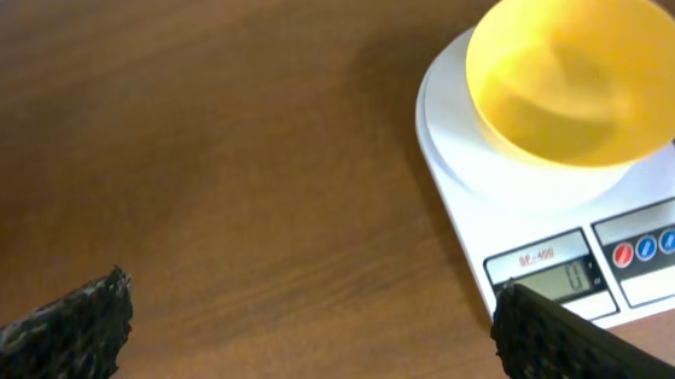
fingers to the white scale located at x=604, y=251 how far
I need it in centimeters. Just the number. 24.2
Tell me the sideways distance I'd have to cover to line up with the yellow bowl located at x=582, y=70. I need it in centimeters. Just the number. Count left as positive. -17.7
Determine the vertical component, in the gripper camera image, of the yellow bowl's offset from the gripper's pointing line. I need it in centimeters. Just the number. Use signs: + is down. -1.3
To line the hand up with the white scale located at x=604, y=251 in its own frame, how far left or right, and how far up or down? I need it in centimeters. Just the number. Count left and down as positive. [-18.4, 9.0]
